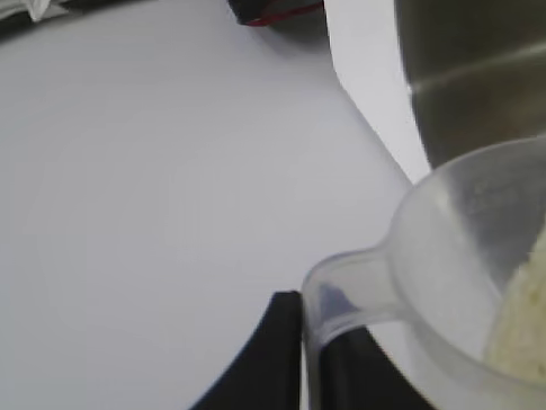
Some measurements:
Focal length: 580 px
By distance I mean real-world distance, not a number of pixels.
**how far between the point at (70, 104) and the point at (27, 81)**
Best guess: 88 millimeters.

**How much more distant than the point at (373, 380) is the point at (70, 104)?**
About 662 millimeters further away.

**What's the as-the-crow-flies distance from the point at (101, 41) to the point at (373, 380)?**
It's about 829 millimeters.

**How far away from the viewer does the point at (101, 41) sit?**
Close to 832 millimeters.

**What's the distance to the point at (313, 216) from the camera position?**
The point at (313, 216) sits about 575 millimeters away.

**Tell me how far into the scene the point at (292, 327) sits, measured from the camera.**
I'd say 102 millimeters.

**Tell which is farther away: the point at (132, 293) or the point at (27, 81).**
The farther one is the point at (27, 81).

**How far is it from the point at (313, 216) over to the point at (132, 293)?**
Best guess: 185 millimeters.

